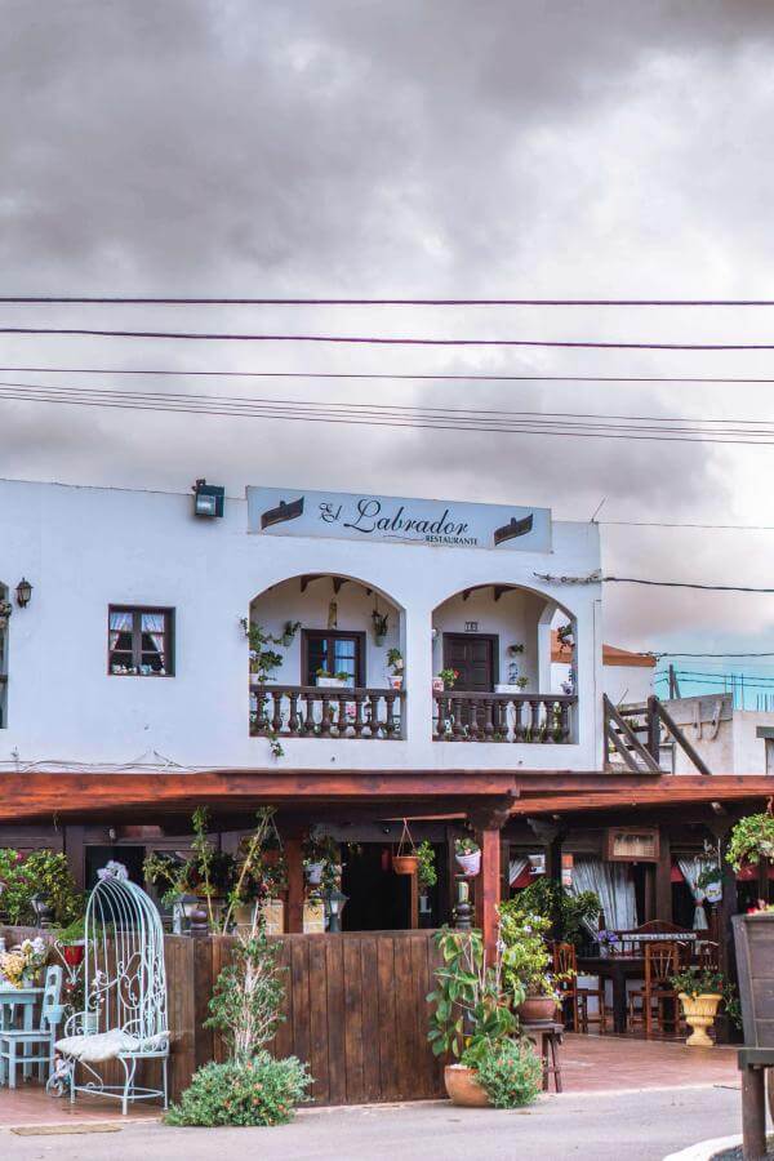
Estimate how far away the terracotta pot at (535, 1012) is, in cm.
1305.5
